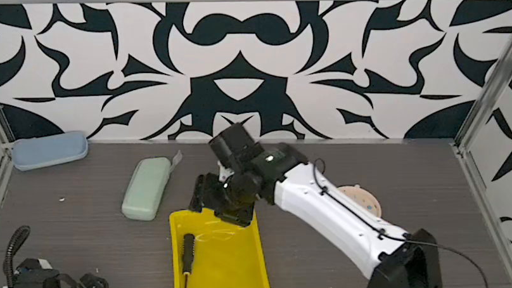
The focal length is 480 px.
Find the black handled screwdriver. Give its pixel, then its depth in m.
(189, 238), 1.028 m
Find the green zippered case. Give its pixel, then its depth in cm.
(144, 194), 108.5 cm
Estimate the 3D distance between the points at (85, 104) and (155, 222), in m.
0.358
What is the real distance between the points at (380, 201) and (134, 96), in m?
0.630
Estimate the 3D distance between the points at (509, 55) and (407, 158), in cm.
32.0
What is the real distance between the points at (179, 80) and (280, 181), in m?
0.565
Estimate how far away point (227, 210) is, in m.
0.832
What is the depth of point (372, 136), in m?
1.276
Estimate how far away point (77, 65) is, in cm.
111.4
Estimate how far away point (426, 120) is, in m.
1.237
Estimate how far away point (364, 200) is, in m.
1.084
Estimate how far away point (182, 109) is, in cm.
120.6
